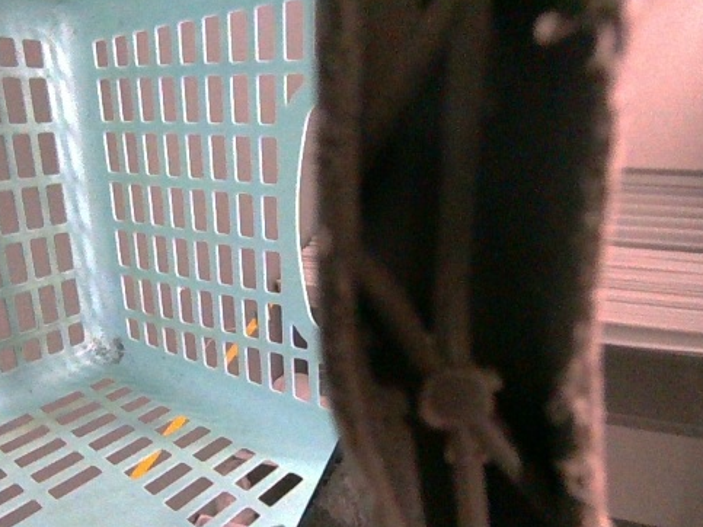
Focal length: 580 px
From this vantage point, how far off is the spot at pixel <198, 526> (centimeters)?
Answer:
23.5 centimeters or so.
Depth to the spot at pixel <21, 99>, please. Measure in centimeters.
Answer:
Approximately 28.4 centimeters.
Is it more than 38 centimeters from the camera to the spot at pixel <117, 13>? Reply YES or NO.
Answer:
NO
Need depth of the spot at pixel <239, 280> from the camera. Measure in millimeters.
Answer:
The camera is 283 millimeters from the spot at pixel <239, 280>.
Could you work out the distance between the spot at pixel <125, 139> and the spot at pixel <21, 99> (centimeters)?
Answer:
I'd say 5.1 centimeters.
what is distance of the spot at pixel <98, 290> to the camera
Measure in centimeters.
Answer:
Looks like 33.3 centimeters.
